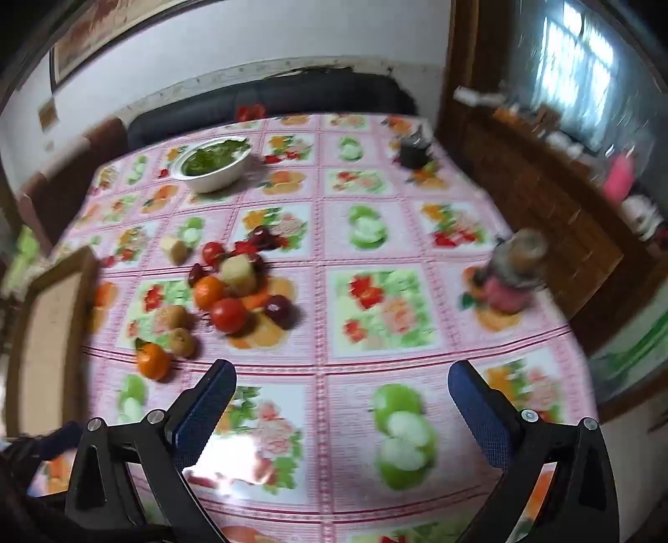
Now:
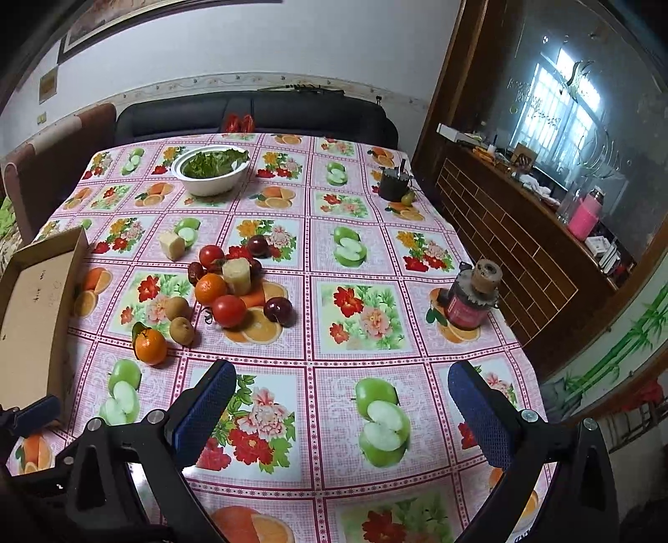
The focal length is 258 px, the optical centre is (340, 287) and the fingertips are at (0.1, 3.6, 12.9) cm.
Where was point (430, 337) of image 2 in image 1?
[463, 327]
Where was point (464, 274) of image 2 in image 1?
[500, 250]
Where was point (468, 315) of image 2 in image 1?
[507, 298]
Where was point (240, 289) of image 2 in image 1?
[243, 289]
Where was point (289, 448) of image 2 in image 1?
[295, 468]
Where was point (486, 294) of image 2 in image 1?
[527, 272]
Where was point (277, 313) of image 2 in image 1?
[275, 314]
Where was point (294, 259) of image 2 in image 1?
[304, 247]
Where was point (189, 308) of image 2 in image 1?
[190, 316]
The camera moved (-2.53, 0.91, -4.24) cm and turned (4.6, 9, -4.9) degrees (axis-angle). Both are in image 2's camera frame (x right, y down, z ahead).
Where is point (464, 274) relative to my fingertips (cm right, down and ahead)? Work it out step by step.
In image 1: (500, 250)
Lens distortion: too large to triangulate
Estimated depth ≈ 28.6 cm
Right of the camera ≈ 14.9 cm
Down from the camera ≈ -1.6 cm
Offset = (right, down, depth) - fingertips = (14.9, -1.6, 28.6) - (0.1, 3.6, 12.9) = (14.8, -5.2, 15.7) cm
Between the fingers? no
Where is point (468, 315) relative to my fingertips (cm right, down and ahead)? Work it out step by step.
In image 1: (507, 298)
Lens distortion: too large to triangulate
Estimated depth ≈ 27.8 cm
Right of the camera ≈ 15.1 cm
Down from the camera ≈ 3.3 cm
Offset = (right, down, depth) - fingertips = (15.1, 3.3, 27.8) - (0.1, 3.6, 12.9) = (15.0, -0.3, 14.9) cm
Between the fingers? no
